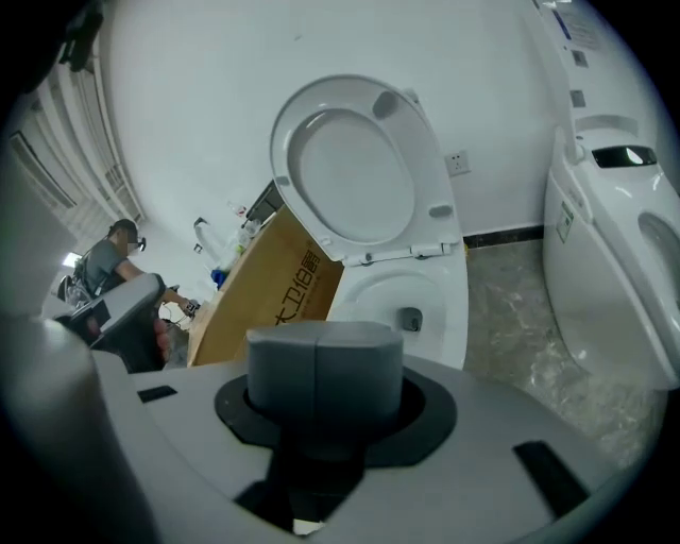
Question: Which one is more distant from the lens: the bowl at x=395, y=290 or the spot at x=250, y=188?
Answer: the spot at x=250, y=188

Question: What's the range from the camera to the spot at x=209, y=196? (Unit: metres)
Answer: 0.920 metres

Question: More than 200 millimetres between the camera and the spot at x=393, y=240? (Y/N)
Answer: Y

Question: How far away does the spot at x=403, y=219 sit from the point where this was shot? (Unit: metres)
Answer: 0.315 metres

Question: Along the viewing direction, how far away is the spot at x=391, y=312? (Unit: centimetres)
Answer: 53.1 centimetres

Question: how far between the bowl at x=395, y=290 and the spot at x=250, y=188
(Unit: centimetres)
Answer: 90.6 centimetres

